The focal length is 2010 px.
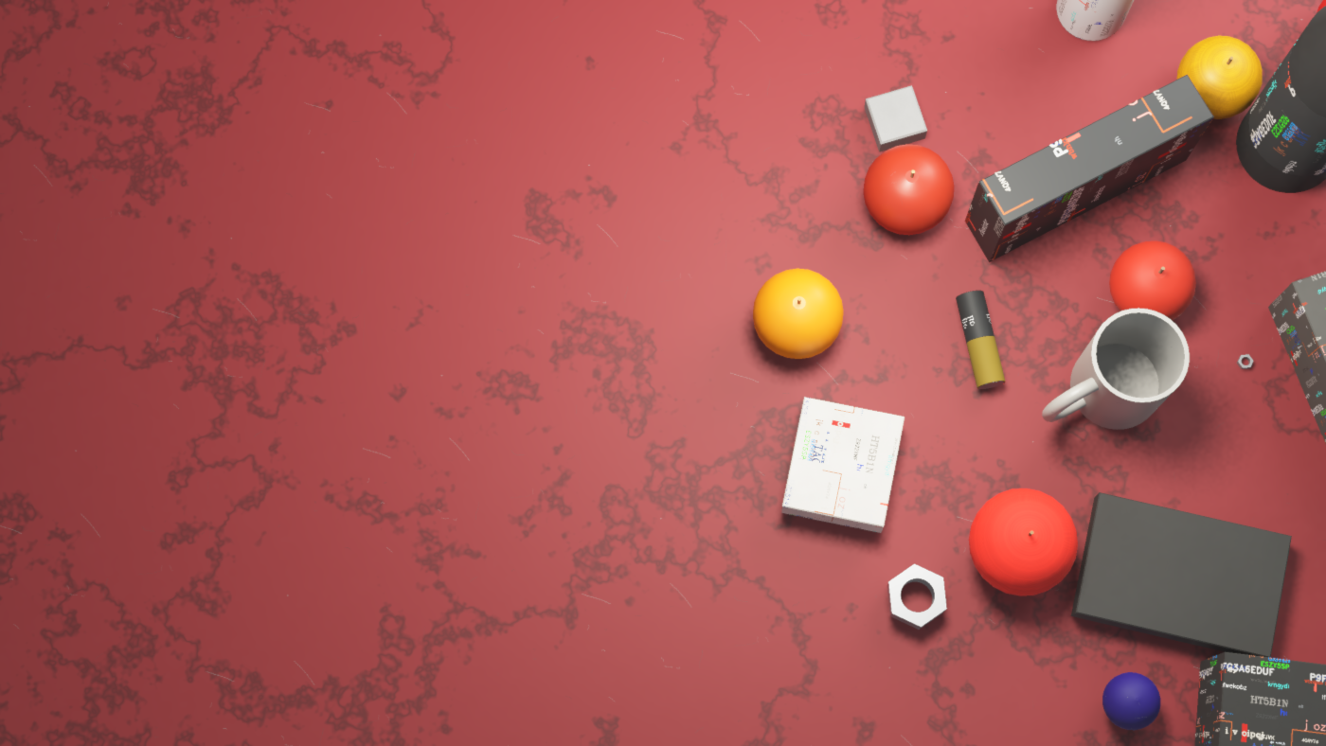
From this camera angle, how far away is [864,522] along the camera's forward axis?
142.5 cm

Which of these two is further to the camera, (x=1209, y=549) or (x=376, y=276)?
(x=376, y=276)

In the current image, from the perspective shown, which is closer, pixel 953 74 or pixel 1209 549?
pixel 1209 549

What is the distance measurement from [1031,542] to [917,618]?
10.1cm

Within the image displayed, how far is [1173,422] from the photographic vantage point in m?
1.462

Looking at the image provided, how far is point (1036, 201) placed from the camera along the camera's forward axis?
140.7 cm

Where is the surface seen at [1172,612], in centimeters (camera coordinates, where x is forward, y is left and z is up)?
(140.9, -35.7, -16.8)

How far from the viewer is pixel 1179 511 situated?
142.5 cm

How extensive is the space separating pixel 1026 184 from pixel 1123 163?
0.070 meters

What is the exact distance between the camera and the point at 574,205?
151.8 cm

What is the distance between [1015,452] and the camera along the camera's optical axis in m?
1.462

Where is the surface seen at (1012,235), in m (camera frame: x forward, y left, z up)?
(1.448, -0.252, 0.099)

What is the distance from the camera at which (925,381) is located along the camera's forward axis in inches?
58.13

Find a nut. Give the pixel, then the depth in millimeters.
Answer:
(928, 581), 1423 millimeters

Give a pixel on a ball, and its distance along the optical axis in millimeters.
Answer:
(1131,701), 1380 millimeters

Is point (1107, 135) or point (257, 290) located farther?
point (257, 290)

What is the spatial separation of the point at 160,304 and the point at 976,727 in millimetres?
679

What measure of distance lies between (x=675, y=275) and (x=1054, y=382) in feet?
0.953

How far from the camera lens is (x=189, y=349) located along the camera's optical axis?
4.936ft
